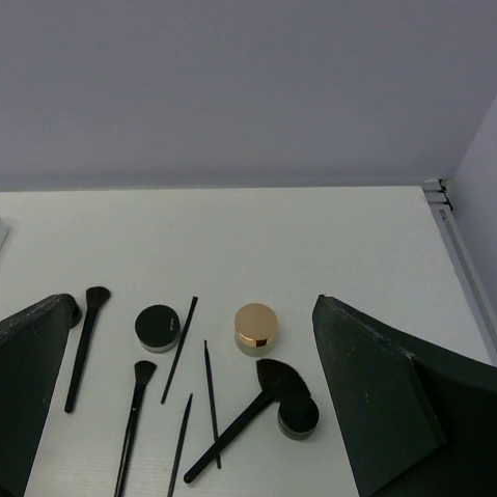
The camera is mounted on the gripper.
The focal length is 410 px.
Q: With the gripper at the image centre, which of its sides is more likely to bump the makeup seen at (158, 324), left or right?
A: Left
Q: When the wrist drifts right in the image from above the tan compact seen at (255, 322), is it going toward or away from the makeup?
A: Away from
